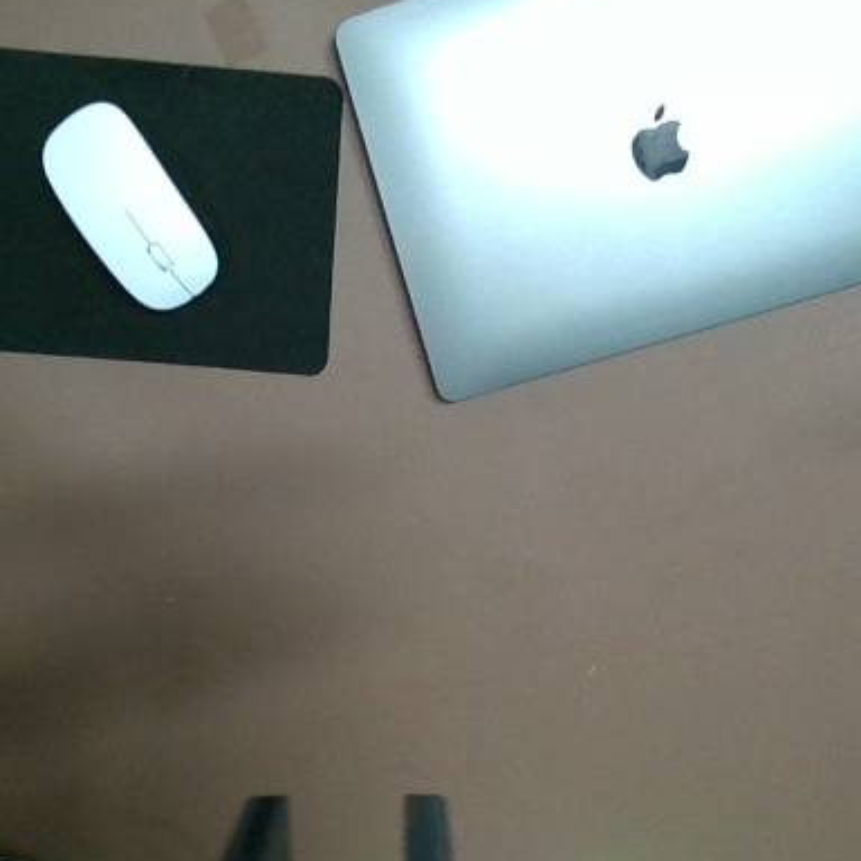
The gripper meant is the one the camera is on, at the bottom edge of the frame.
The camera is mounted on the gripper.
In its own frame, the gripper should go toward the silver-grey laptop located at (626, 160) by 133 mm to the right and 230 mm up.
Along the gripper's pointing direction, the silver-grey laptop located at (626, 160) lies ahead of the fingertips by 330 mm.
